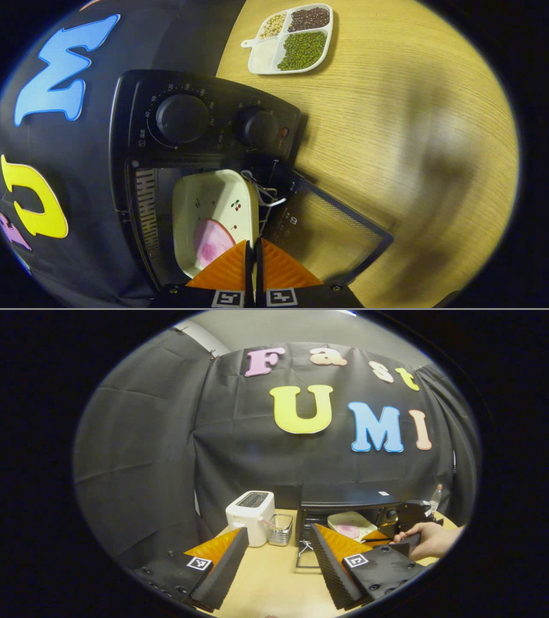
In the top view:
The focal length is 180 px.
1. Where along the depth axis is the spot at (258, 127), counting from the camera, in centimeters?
around 14.0 centimeters
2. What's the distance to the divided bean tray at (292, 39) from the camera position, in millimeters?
around 196 millimeters
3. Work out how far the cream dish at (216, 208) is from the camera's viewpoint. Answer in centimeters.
around 15.7 centimeters
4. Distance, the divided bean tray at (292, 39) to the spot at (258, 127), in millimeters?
around 170 millimeters
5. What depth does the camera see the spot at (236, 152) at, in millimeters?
around 150 millimeters
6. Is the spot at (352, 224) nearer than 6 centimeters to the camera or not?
no
